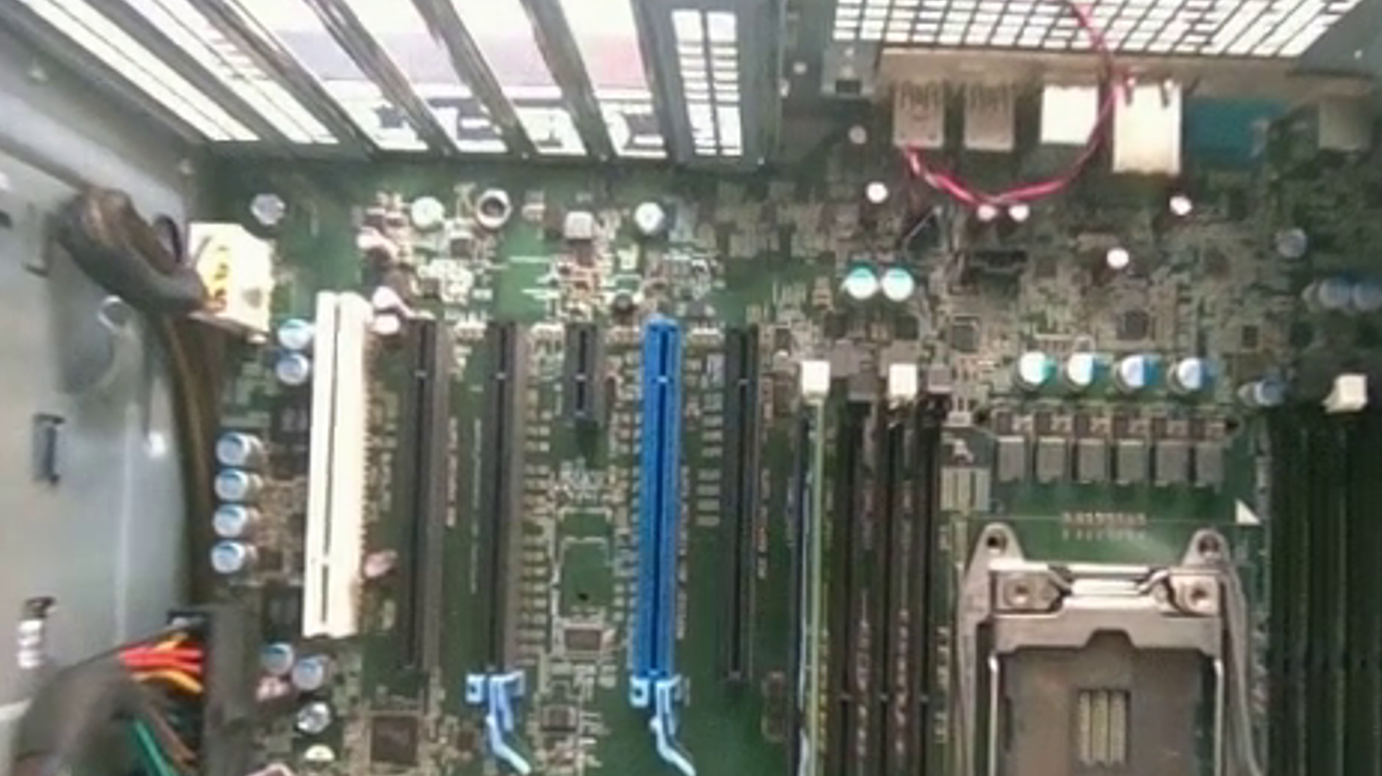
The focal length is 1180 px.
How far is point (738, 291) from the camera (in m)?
0.314
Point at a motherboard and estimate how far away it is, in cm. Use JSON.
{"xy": [792, 532], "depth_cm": 31.1}
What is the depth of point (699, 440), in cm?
31.2
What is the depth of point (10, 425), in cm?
23.7
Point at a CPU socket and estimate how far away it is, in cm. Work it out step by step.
Location: (1102, 705)
Opposite edges: (960, 721), (1249, 729)
Size in the image = sqrt((1249 - 960)^2 + (729 - 721)^2) = 289 px
Real size: about 7.7 cm
Distance = focal length * real size / size in the image = 1180 * 7.7 / 289 = 31.4 cm
